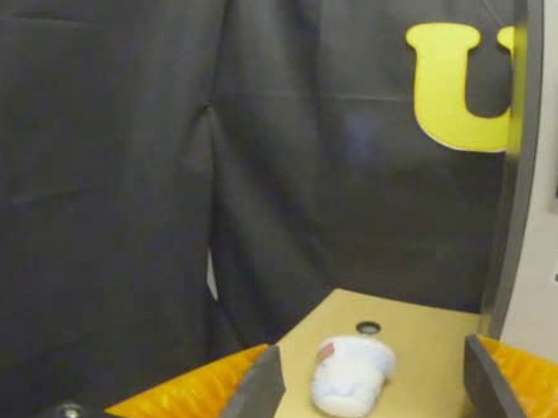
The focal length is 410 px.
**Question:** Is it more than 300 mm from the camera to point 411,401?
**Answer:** Yes

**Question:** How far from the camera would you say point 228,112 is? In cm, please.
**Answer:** I'd say 118.4 cm.

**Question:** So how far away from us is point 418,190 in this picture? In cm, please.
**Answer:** Looks like 94.8 cm.

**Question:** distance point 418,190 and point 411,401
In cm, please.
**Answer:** I'd say 57.0 cm.

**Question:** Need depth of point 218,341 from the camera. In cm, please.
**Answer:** Roughly 134.2 cm from the viewpoint.

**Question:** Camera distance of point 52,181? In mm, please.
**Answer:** It's roughly 864 mm from the lens.

